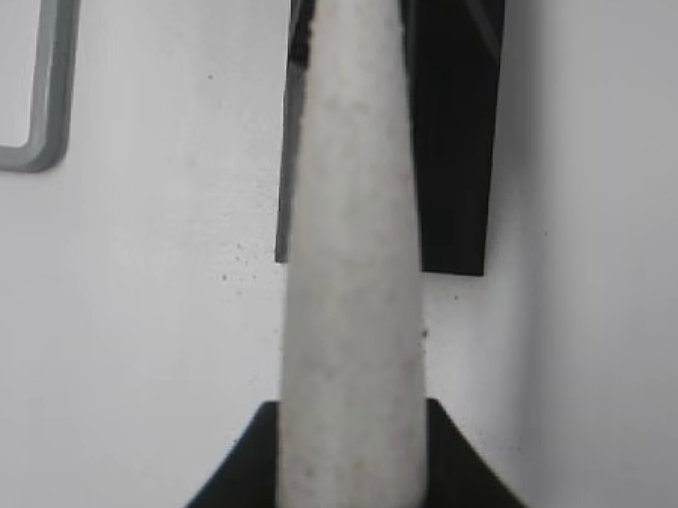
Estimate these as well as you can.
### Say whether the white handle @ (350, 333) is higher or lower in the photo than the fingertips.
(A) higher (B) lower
A

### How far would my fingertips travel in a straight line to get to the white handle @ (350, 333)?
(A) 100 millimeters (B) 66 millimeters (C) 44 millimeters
C

